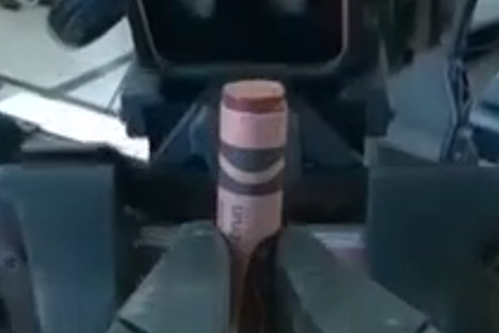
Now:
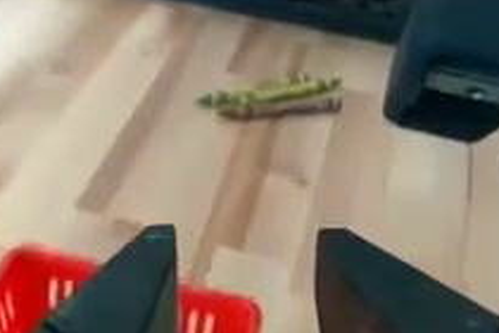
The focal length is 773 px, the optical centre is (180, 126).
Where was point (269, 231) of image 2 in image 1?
out of view
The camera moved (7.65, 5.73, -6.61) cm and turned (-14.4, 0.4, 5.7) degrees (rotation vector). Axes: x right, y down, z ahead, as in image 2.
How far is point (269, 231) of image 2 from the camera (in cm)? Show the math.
Match in image 1: out of view, so can't triangulate
Estimated depth ≈ 44.0 cm
